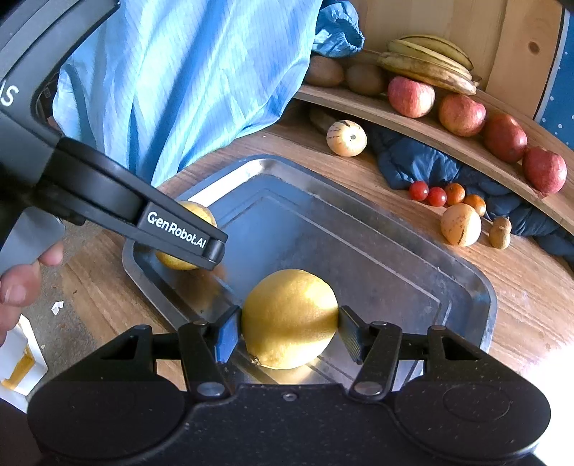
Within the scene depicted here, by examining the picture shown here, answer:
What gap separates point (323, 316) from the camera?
4.97 inches

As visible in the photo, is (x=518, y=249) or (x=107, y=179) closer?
(x=107, y=179)

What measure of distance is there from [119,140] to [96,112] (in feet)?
0.19

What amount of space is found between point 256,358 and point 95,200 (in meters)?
0.11

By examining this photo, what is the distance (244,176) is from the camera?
28.3cm

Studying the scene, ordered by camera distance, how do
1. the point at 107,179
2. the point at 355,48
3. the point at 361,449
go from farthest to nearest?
the point at 355,48 → the point at 107,179 → the point at 361,449

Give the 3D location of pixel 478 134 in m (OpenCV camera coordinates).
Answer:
(0.264, -0.156, 0.285)

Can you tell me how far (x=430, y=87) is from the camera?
10.24 inches

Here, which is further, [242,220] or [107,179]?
[242,220]

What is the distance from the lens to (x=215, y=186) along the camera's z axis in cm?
25.9

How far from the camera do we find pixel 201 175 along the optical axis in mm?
292

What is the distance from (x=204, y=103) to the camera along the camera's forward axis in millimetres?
258

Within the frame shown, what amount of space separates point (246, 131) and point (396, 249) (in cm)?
24.8

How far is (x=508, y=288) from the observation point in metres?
0.21

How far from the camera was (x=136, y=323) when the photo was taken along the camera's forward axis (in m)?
0.17

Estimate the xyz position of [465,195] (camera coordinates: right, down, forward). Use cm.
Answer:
(22.7, -6.5, 28.9)

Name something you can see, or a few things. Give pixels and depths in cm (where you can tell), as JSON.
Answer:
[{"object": "yellow lemon", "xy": [289, 317], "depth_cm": 12.3}, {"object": "pear", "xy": [198, 211]}]

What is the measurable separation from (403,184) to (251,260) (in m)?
0.20
